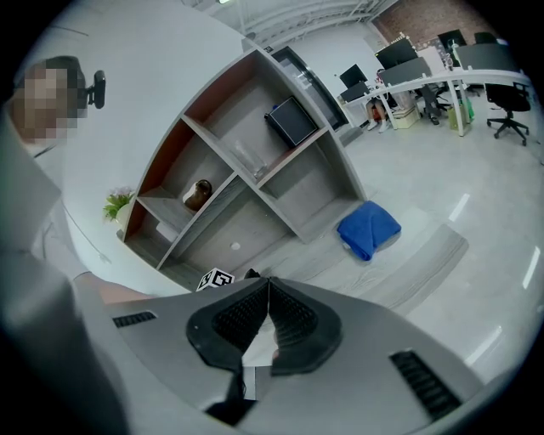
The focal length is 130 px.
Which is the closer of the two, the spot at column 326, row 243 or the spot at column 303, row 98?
the spot at column 303, row 98
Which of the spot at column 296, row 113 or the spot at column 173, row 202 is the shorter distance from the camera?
the spot at column 296, row 113
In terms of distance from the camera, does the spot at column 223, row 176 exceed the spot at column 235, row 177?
yes
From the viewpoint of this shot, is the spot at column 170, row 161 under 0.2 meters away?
no
